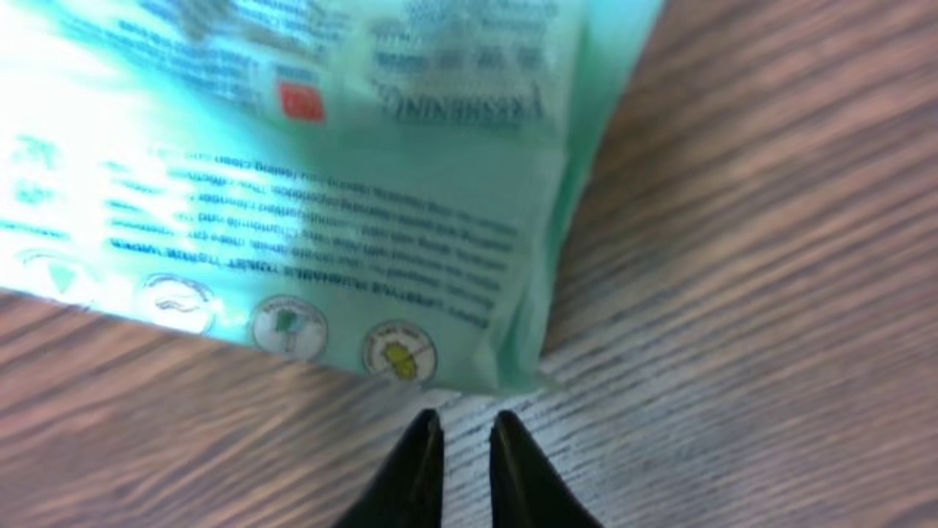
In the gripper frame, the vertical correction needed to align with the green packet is 5.1 cm up.
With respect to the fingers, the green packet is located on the left.
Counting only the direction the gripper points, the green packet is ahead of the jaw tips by 1.1 cm.
